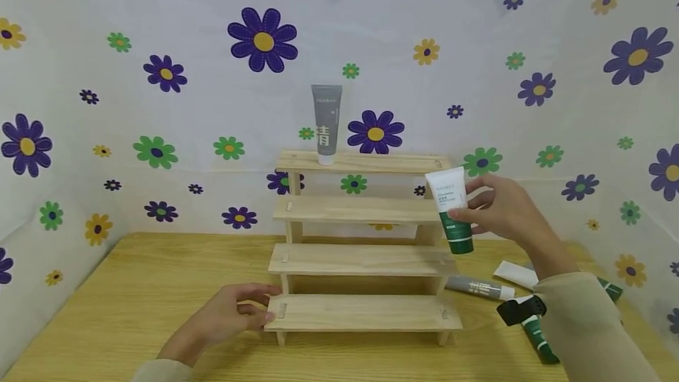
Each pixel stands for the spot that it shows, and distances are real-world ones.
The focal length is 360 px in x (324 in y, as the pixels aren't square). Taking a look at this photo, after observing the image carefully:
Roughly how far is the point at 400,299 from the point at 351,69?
414 mm

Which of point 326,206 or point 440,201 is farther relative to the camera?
point 326,206

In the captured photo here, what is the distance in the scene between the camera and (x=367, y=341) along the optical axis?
54.4cm

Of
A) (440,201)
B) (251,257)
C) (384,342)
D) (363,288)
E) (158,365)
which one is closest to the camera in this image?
(158,365)

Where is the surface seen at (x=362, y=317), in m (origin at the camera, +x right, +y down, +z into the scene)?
(0.035, 0.213, 0.528)

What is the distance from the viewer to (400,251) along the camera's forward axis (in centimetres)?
57.1

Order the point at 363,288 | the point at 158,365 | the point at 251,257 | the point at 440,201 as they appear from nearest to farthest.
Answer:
the point at 158,365 → the point at 440,201 → the point at 363,288 → the point at 251,257

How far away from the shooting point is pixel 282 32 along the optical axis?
0.53 m

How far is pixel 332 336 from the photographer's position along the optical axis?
0.55 meters

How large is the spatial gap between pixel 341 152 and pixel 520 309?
0.39m

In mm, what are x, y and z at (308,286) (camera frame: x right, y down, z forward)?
(-54, 187, 624)

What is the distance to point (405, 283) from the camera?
2.005ft

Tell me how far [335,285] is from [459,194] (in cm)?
28.4

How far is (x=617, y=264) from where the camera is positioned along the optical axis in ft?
2.10

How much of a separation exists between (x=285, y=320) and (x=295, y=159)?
0.932 feet

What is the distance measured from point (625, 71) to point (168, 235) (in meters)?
0.91

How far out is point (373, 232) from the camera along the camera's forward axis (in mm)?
763

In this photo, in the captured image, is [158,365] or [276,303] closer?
[158,365]

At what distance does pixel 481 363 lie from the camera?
0.51 metres

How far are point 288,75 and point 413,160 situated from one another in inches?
9.91

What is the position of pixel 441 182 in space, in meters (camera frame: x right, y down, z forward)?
(0.144, -0.013, 0.491)

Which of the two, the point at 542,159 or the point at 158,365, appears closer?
the point at 158,365

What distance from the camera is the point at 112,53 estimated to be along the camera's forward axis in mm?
555
